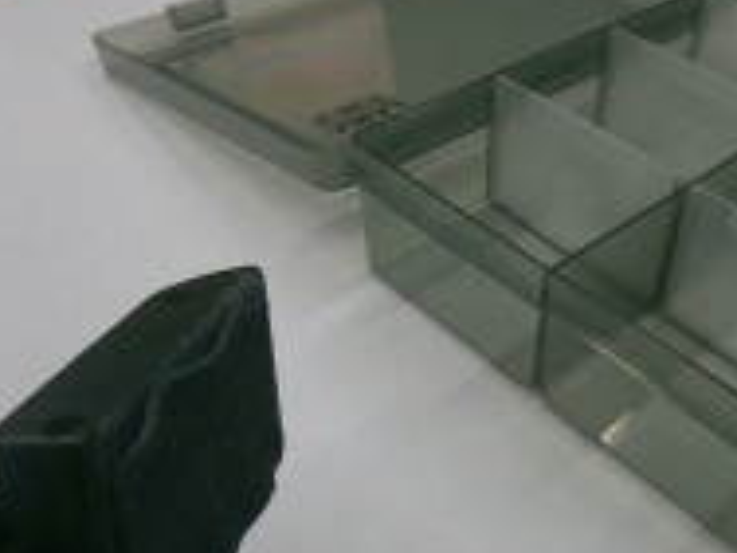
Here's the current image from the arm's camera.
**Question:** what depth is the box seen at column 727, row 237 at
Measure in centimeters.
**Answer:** 18.8 cm

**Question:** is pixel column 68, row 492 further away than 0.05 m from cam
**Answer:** Yep

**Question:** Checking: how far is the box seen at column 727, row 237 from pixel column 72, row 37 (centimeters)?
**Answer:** 25.3 cm

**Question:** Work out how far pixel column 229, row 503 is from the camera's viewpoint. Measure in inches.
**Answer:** 3.5 in

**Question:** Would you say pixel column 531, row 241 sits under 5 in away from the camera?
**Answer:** Nope

